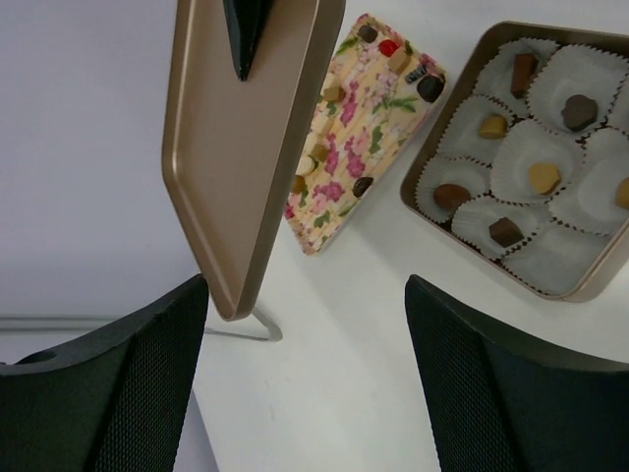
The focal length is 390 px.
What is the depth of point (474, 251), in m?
0.331
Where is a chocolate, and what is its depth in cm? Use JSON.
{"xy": [580, 113], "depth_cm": 31.0}
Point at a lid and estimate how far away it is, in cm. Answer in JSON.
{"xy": [234, 133], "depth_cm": 22.0}
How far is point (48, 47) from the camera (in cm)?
51.7
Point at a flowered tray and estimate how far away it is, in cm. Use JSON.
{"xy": [380, 110], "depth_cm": 49.6}
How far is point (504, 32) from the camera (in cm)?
34.1
